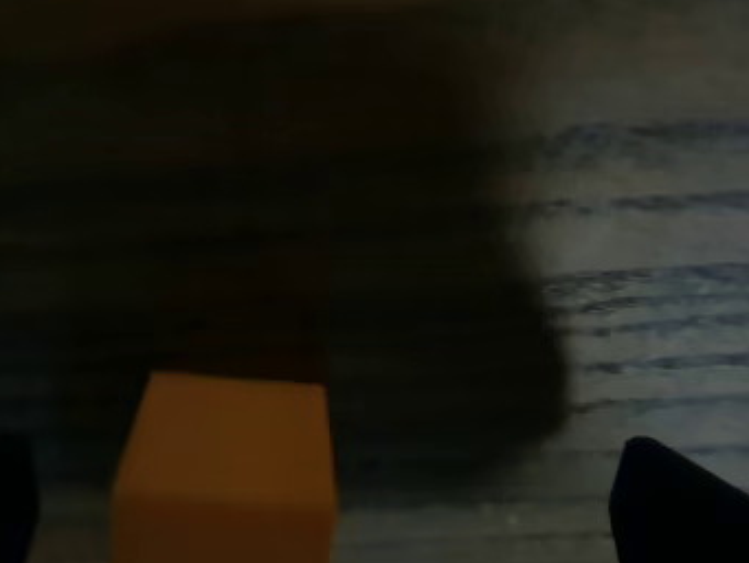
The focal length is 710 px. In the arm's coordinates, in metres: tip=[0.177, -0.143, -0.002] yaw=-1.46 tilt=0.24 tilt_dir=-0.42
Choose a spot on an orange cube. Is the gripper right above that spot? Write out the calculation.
Orange cube: at (222, 491)
Going straight down, the gripper lands at: (315, 481)
Error right in the image ≈ -0.011 m
Error up in the image ≈ 0.011 m
Image right, in the arm's axes = (cos(yaw), sin(yaw)) = (cos(-1.46), sin(-1.46)) = (0.111, -0.994)
Image up, in the arm's axes = (-sin(yaw), cos(yaw)) = (0.994, 0.111)
Move = error right · image right + error up · image up = -0.011 · (0.111, -0.994) + 0.011 · (0.994, 0.111) = (0.010, 0.012) m
New position = tip + move = (0.177, -0.143) + (0.010, 0.012) = (0.187, -0.131) m
Distance to move = √(0.010² + 0.012²) = 0.016 m
Lined up (within 0.02 m)? 0.016 < 0.02, so yes
